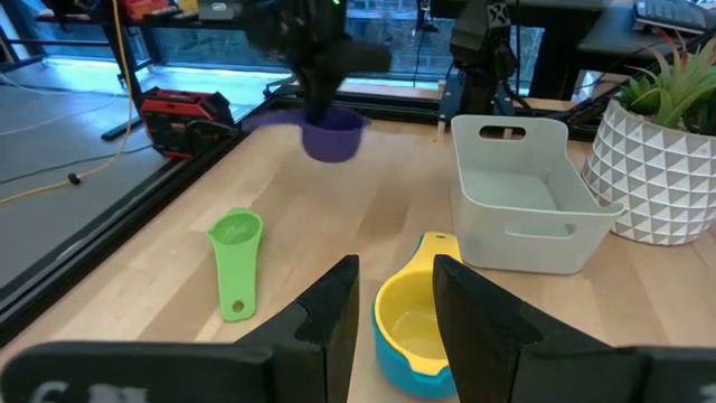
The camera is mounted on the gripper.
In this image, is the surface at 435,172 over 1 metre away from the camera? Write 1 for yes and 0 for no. 0
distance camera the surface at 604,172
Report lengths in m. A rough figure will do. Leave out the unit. 0.38
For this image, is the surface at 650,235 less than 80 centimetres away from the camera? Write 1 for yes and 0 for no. 1
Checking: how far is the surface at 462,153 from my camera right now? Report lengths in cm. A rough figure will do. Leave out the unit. 48
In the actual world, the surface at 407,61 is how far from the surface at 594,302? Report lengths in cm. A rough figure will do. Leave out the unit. 292
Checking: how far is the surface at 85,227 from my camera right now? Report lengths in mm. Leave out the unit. 1822
